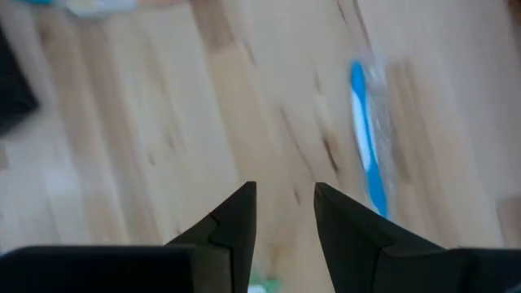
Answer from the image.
In the photo, the blue-bristled toothbrush at (364,133) is found to the right of the gripper.
The z-distance from the camera to the blue-bristled toothbrush at (364,133) is 20.3 cm.
